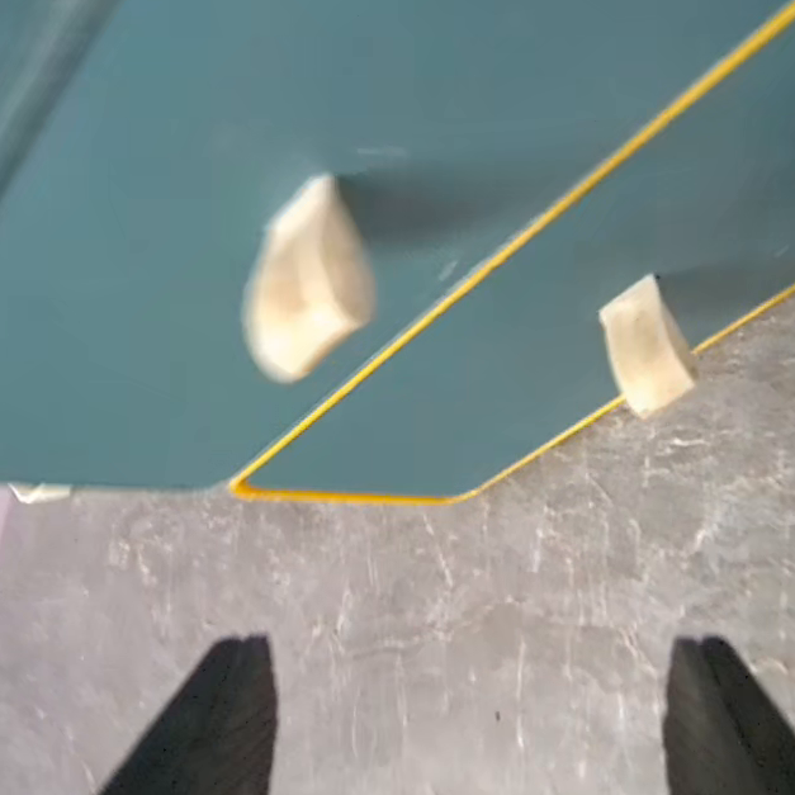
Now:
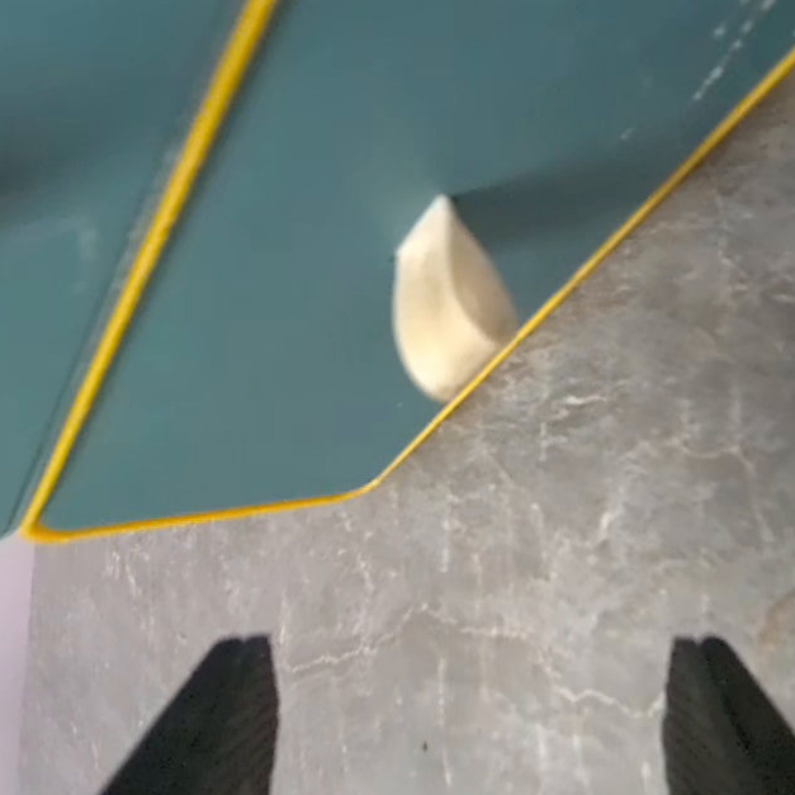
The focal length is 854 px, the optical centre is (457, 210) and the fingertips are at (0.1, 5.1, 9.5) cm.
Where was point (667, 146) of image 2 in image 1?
out of view
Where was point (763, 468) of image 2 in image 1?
out of view
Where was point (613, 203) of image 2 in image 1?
[746, 298]
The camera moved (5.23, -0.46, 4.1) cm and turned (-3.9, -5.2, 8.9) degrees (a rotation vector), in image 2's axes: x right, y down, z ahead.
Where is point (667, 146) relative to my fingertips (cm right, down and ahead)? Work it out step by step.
Same point in image 1: out of view, so can't triangulate
Depth by eye ≈ 11.9 cm
Right of the camera = (x - centre x) · depth / focal length = (667 - 457) · 11.9 / 854 = 2.9 cm
Down from the camera = (y - centre y) · depth / focal length = (146 - 210) · 11.9 / 854 = -0.9 cm
From the fingertips = (right, down, depth) - fingertips = (2.9, -0.9, 11.9) - (0.1, 5.1, 9.5) = (2.8, -6.0, 2.4) cm
Would the fingertips close on that exact spot? no
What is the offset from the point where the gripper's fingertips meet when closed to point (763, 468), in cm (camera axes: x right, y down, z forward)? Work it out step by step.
Same point in image 1: out of view, so can't triangulate
Depth by eye ≈ 11.5 cm
Right of the camera ≈ 4.1 cm
Down from the camera ≈ 3.2 cm
From the fingertips = (right, down, depth) - fingertips = (4.1, 3.2, 11.5) - (0.1, 5.1, 9.5) = (4.0, -1.9, 2.0) cm
Would the fingertips close on that exact spot? no
